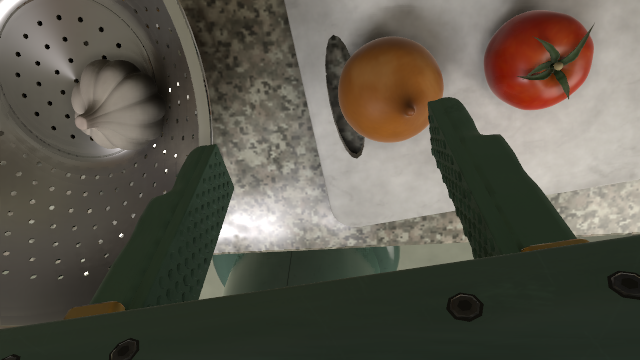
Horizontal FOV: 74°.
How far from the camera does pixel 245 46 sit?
286mm

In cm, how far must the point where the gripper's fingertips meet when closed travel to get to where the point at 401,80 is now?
9.5

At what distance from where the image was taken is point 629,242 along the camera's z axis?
0.198 ft

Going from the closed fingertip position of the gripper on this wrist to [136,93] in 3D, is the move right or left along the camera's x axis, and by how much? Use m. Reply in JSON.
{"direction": "left", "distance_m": 0.108}

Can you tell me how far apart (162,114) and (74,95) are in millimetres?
50

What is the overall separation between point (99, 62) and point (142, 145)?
0.054m

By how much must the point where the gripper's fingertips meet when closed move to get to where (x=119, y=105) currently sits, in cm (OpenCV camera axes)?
(-11.7, -3.1, 9.3)

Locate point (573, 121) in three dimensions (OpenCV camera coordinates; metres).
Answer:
(0.168, -0.039, 0.282)

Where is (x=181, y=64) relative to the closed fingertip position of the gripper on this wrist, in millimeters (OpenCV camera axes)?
(-83, -56, 98)

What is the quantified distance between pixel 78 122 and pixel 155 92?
48mm

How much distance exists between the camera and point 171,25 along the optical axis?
238 mm

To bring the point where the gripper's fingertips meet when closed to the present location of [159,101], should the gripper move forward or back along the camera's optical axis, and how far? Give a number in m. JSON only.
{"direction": "forward", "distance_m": 0.107}

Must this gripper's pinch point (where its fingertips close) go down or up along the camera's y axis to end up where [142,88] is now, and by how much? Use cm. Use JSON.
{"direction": "up", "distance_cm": 4.2}

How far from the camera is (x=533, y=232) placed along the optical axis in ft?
0.270

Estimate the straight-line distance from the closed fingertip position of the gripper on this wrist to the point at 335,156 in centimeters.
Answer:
14.6

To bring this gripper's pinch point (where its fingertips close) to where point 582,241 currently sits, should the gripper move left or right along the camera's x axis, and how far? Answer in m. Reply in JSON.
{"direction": "right", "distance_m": 0.045}

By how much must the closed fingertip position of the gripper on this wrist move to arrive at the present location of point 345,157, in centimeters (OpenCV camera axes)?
(1.6, -0.4, 14.6)

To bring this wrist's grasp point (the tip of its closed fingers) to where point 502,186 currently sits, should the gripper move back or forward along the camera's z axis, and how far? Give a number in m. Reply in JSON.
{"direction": "back", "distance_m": 0.057}

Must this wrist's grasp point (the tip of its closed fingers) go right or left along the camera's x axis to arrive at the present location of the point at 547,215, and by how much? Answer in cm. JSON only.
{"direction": "right", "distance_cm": 4.4}

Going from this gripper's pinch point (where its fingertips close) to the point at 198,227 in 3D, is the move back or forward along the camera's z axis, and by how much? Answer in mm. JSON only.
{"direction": "back", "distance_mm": 29}
